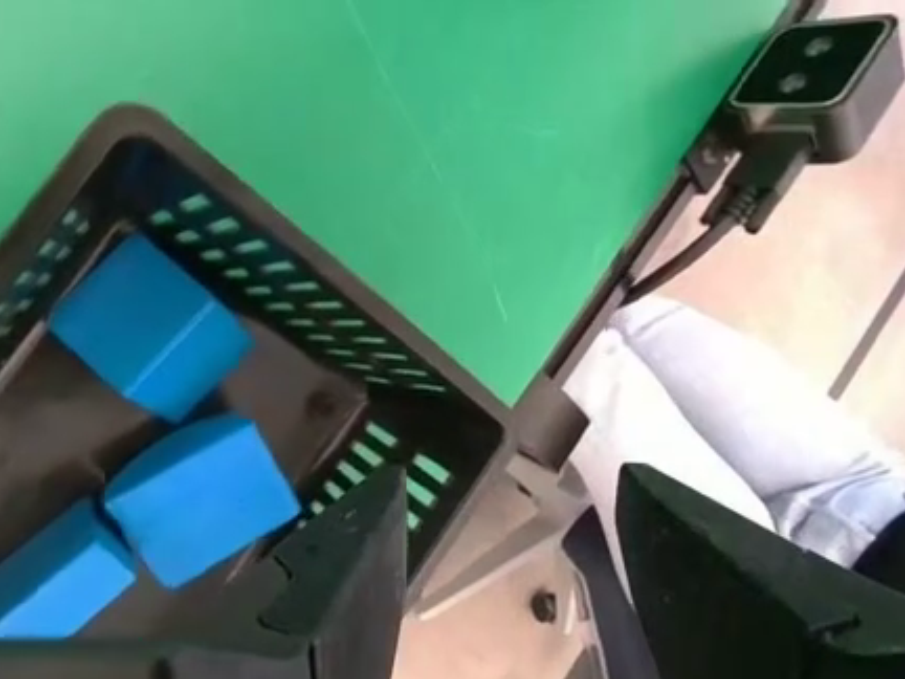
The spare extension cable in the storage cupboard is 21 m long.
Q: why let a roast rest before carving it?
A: Resting helps the meat hold on to its juices when it's cut.
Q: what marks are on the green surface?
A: thin, pale scratches
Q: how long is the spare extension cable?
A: The spare extension cable is 21 m long.
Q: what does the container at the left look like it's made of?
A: plastic
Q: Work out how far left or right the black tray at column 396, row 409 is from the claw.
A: Left 0.9 inches
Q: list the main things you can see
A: blue blocks, black bin, green tabletop, camera-like device with cable, person's legs, gripper fingers
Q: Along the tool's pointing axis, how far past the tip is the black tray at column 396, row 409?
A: 3.1 inches
